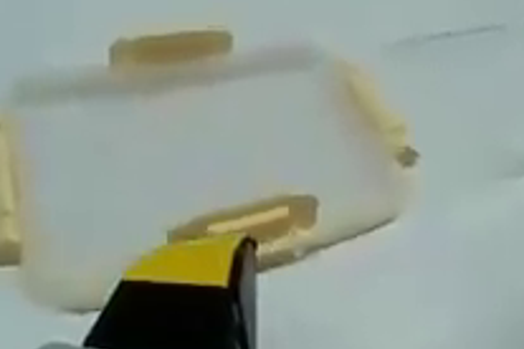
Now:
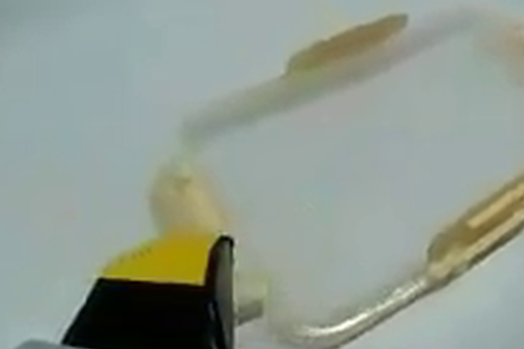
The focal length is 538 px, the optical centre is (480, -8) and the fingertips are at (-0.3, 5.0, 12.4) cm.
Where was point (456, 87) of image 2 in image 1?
[280, 117]
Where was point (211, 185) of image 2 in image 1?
[16, 136]
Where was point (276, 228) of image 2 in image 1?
[62, 192]
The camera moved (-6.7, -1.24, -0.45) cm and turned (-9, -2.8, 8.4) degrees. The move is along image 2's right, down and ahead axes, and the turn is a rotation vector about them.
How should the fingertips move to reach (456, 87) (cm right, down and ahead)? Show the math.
In image 1: (280, 117)
Lens distortion: too large to triangulate
Depth by eye: about 25.5 cm
Right of the camera = (x - centre x) * depth / focal length = (456 - 480) * 25.5 / 538 = -1.1 cm
Down from the camera = (y - centre y) * depth / focal length = (87 - (-8)) * 25.5 / 538 = 4.5 cm
From the fingertips = (right, down, depth) - fingertips = (-1.1, 4.5, 25.5) - (-0.3, 5.0, 12.4) = (-0.8, -0.5, 13.1) cm
Would closing now pinch that exact spot? no
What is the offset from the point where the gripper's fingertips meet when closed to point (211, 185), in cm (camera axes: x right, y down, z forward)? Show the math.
In image 1: (16, 136)
Lens distortion: too large to triangulate
Depth by eye: about 18.0 cm
Right of the camera: about -10.4 cm
Down from the camera: about 7.5 cm
From the fingertips = (right, down, depth) - fingertips = (-10.4, 7.5, 18.0) - (-0.3, 5.0, 12.4) = (-10.1, 2.5, 5.6) cm
Would closing now pinch that exact spot? no
